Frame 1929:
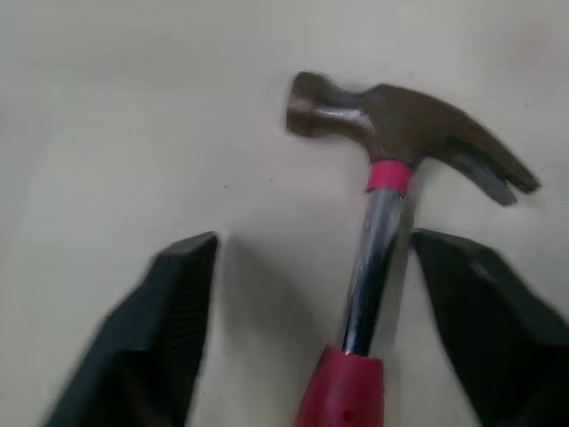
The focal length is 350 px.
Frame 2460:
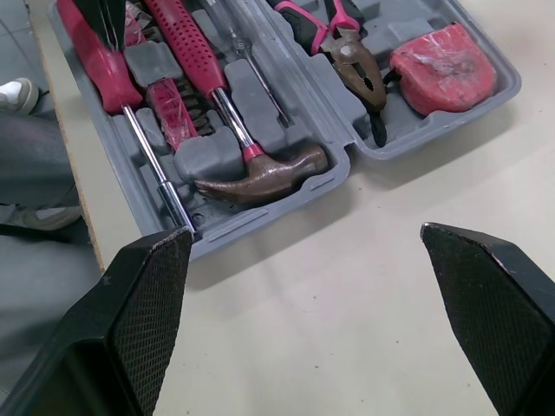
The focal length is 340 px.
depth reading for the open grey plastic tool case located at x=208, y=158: 7.4 inches
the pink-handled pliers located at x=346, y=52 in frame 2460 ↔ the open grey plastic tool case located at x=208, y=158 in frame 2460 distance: 4.4 inches
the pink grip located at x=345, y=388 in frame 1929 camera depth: 3.1 inches
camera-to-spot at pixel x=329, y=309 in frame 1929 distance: 3.6 inches
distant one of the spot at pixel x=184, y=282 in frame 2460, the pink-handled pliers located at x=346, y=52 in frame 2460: the pink-handled pliers located at x=346, y=52 in frame 2460
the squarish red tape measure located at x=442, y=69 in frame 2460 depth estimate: 7.9 inches
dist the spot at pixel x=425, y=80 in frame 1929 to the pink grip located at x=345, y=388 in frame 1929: 3.6 inches
